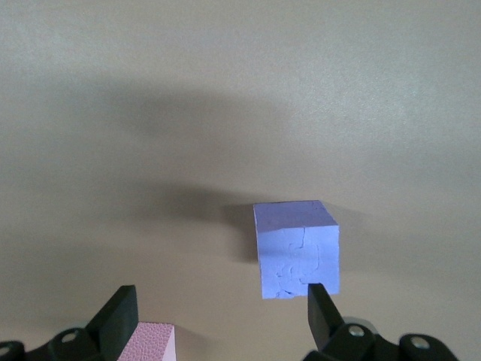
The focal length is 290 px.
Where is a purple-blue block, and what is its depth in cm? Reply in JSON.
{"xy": [297, 232], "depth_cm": 21.6}
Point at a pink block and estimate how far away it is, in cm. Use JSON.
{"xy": [151, 342], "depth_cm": 28.7}
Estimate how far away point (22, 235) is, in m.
0.290
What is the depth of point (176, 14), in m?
0.230
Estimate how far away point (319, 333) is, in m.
0.128
